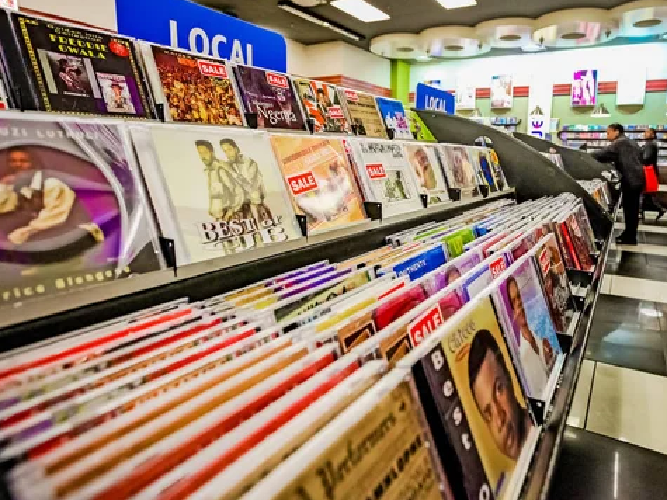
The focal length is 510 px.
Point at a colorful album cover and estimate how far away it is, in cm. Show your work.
Pixel: (487, 391)
Edge pixels: (469, 305), (503, 493)
Size in the image = sqrt((503 - 469)**2 + (493 - 305)**2) = 191 px
Physical size ~ 12.0 cm
Depth = focal length * physical size / size in the image = 510 * 12.0 / 191 = 32.0 cm
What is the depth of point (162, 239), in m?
0.341
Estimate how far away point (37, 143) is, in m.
0.310
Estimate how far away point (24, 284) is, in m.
0.289
